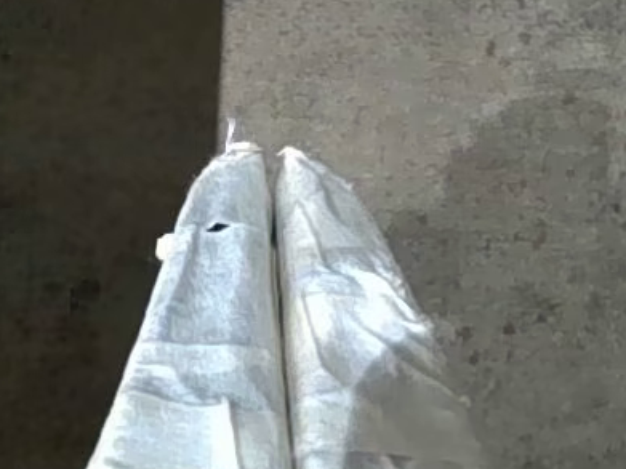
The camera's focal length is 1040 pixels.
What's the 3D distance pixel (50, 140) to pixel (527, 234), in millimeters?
278

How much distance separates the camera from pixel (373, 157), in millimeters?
609

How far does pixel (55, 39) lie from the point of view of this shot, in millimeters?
587

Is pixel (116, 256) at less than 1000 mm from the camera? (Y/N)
Y

